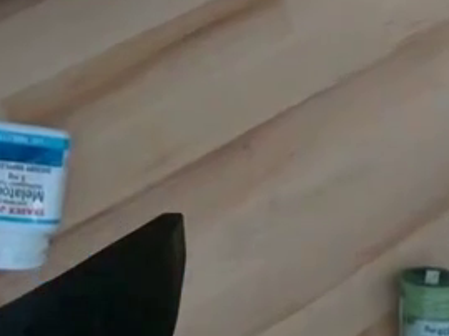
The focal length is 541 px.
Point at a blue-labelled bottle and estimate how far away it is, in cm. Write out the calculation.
Location: (22, 190)
Edge pixels: (8, 270), (26, 126)
Apparent size = √((26 − 8)² + (270 − 126)²) = 145 px
Physical size ≈ 8.3 cm
Depth = focal length × physical size / apparent size = 541 × 8.3 / 145 = 31.0 cm
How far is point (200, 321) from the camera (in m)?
0.386
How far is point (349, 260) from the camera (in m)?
0.420
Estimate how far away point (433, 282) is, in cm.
40.3
